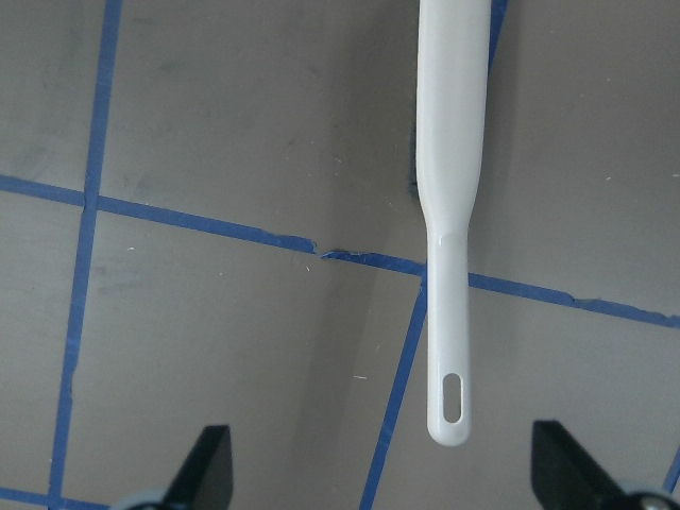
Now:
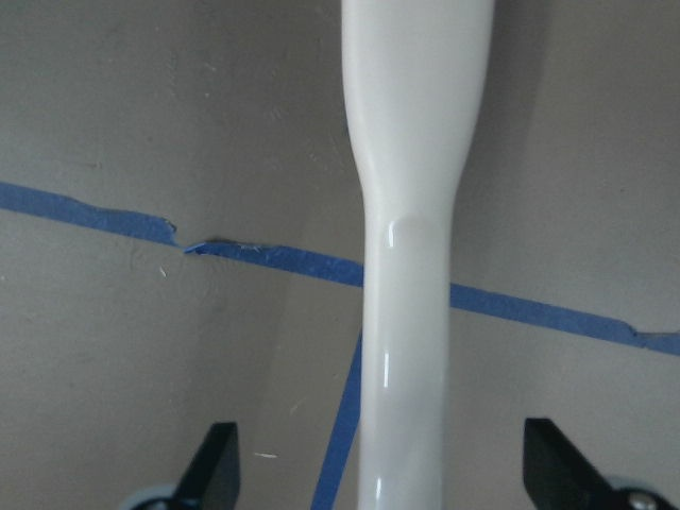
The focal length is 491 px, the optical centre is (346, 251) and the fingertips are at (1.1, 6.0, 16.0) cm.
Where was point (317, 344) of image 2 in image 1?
[391, 309]
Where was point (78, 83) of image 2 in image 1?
[271, 170]
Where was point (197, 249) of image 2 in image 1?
[327, 255]
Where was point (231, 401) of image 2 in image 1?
[341, 344]
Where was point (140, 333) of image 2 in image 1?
[293, 304]
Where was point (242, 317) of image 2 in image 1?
[350, 293]
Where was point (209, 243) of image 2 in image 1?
[334, 252]
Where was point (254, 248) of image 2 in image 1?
[358, 254]
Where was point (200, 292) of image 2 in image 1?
[327, 280]
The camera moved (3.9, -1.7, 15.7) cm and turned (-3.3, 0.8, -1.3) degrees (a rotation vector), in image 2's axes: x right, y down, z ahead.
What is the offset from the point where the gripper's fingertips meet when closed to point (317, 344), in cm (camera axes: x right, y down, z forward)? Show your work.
In image 1: (391, 309)
Lens distortion: small
Corrected for the turn = (391, 309) rotated by (3.3, -0.8, 1.3) degrees = (383, 281)
Parallax in x = 383 - 317 = 66 px
Pixels from centre = 383 - 346 = 37 px
Depth = (focal length · move right - pixels from centre · move ahead) / parallax = (491 · 3.9 - 37 · 15.7) / 66 = (1914.9 - 580.9) / 66 = 1334 / 66 = 20.2 cm
Right of the camera = (x - centre x) · depth / focal length = (317 - 346) · 20.2 / 491 = -1.2 cm
Down from the camera = (y - centre y) · depth / focal length = (344 - 251) · 20.2 / 491 = 3.8 cm
Offset = (right, down, depth) - fingertips = (-1.2, 3.8, 20.2) - (1.1, 6.0, 16.0) = (-2.3, -2.2, 4.2) cm
Between the fingers? no
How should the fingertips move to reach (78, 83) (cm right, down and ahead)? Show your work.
In image 1: (271, 170)
Lens distortion: small
Corrected for the turn = (271, 170) rotated by (3.3, -0.8, 1.3) degrees = (265, 139)
Parallax in x = 265 - 78 = 187 px
Pixels from centre = 265 - 346 = -81 px
Depth = (focal length · move right - pixels from centre · move ahead) / parallax = (491 · 3.9 - (-81) · 15.7) / 187 = (1914.9 - (-1271.7)) / 187 = 3186.6 / 187 = 17.0 cm
Right of the camera = (x - centre x) · depth / focal length = (78 - 346) · 17.0 / 491 = -9.3 cm
Down from the camera = (y - centre y) · depth / focal length = (83 - 251) · 17.0 / 491 = -5.8 cm
Offset = (right, down, depth) - fingertips = (-9.3, -5.8, 17.0) - (1.1, 6.0, 16.0) = (-10.4, -11.8, 1.0) cm
Between the fingers? no
